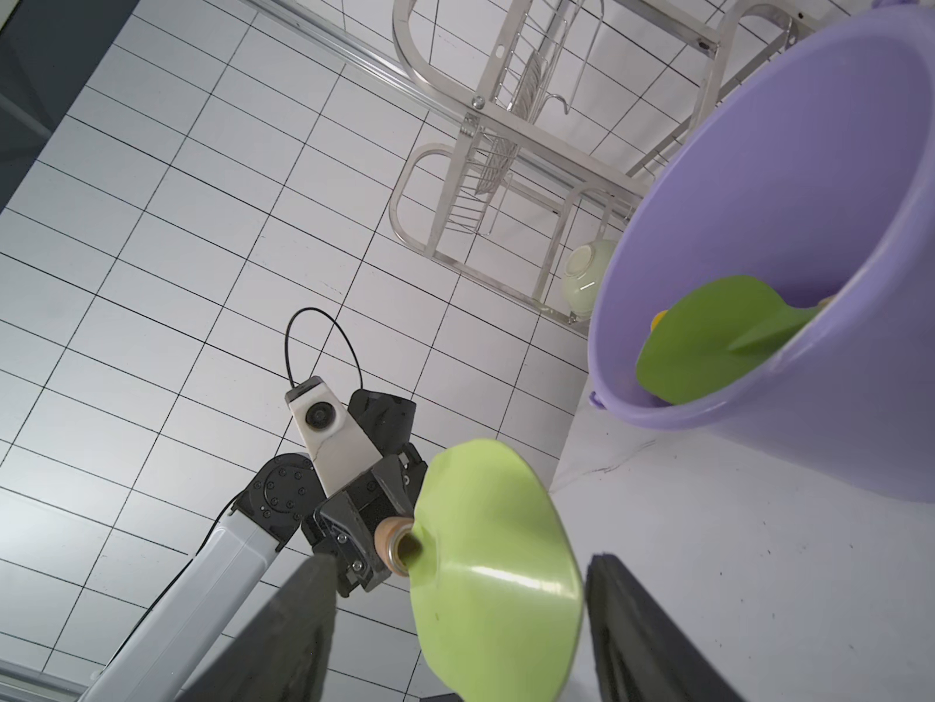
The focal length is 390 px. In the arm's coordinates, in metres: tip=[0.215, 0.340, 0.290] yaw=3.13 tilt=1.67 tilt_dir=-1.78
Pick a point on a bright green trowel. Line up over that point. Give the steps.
Bright green trowel: at (699, 340)
Going straight down, the gripper lands: right of the picture
Offset right in the picture ≈ 0.079 m, ignoring height (the point only appears left of the landing spot because of the viewpoint)
Offset up in the picture ≈ 0.131 m
Picture right, in the arm's axes = (cos(yaw), sin(yaw)) = (cos(3.13), sin(3.13)) = (-1.000, 0.012)
Picture up, in the arm's axes = (-sin(yaw), cos(yaw)) = (-0.012, -1.000)
Move = offset right × picture right + offset up × picture up = 0.079 × (-1.000, 0.012) + 0.131 × (-0.012, -1.000) = (-0.081, -0.130) m
Goal = tip + move = (0.215, 0.340) + (-0.081, -0.130) = (0.134, 0.210) m
Distance to move = √((-0.081)² + (-0.130)²) = 0.153 m
Lined up already (within 0.02 m)? 0.153 ≥ 0.02, so no
